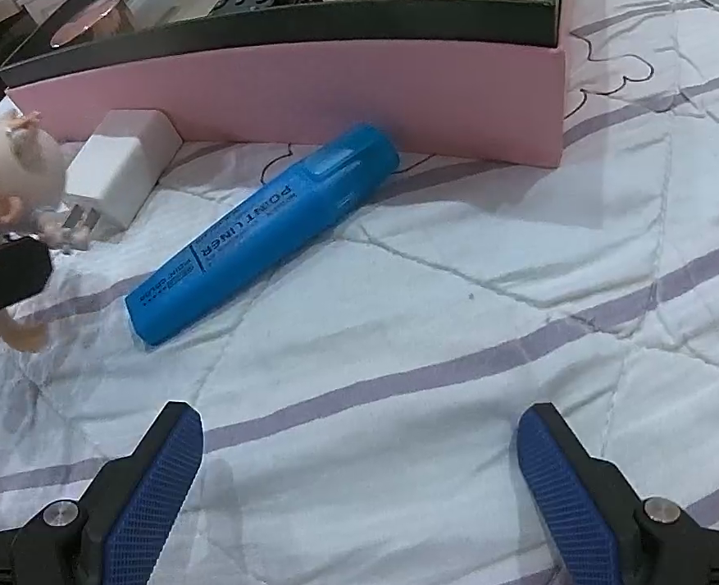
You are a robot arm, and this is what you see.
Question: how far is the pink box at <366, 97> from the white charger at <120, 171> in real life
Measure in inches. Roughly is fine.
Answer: About 4 in.

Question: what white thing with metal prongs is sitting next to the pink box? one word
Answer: charger

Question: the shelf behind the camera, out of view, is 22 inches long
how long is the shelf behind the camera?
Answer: the shelf is 22 inches long.

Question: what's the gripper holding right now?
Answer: nothing, it's empty

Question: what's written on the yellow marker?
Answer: it's blue, and it says point liner

